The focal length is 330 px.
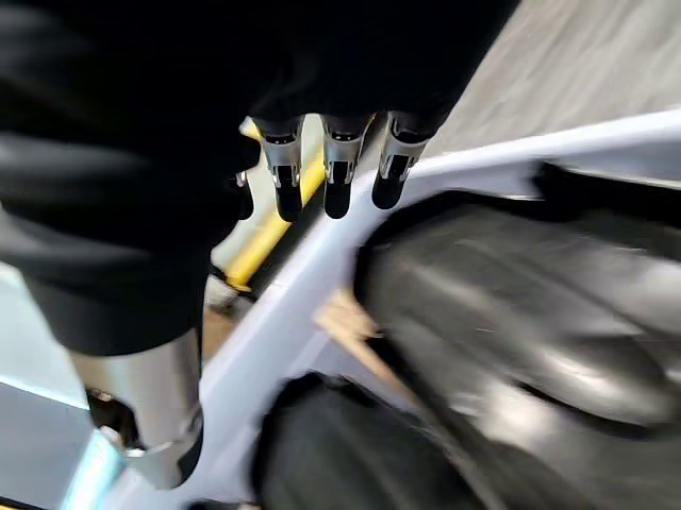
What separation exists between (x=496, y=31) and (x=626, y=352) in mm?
222

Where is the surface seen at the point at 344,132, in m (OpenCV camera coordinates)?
(0.008, -0.058, 0.140)

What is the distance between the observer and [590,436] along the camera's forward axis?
18.3cm

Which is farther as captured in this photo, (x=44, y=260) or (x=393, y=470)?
(x=393, y=470)

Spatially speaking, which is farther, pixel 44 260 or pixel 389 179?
pixel 389 179

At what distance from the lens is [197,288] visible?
72 mm

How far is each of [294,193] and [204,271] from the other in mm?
116

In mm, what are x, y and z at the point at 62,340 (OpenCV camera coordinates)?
(-52, 14, 66)

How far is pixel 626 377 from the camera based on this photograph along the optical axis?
19.2 cm

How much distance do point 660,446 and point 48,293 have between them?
251 millimetres

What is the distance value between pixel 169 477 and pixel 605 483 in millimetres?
203

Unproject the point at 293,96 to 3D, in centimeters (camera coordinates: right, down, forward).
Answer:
(-0.6, -3.6, 6.9)

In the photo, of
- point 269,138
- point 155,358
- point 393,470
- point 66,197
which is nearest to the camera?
point 66,197

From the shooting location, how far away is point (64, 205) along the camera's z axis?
0.164 feet

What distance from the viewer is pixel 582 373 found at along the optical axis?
205 millimetres

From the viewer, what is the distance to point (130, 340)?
6.9 centimetres

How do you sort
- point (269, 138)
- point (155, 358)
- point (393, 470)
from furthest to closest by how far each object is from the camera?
point (393, 470), point (269, 138), point (155, 358)

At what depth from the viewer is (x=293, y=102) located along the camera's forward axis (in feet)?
0.236

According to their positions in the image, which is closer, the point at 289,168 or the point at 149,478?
the point at 149,478

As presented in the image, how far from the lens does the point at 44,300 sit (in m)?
0.061

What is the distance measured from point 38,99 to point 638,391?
0.269 m

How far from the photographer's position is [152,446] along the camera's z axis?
85mm

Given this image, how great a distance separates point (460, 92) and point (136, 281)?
0.085m
